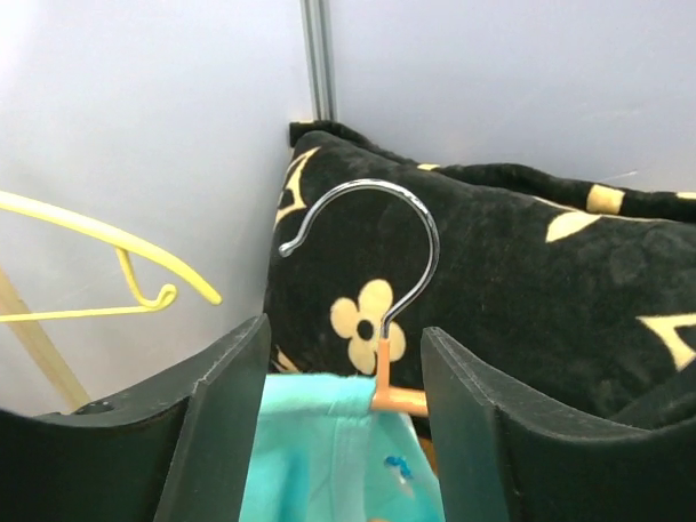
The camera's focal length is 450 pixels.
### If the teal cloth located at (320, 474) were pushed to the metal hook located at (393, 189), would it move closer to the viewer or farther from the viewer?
farther

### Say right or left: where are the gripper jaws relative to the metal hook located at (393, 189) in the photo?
left

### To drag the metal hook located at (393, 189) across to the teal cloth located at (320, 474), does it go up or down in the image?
down

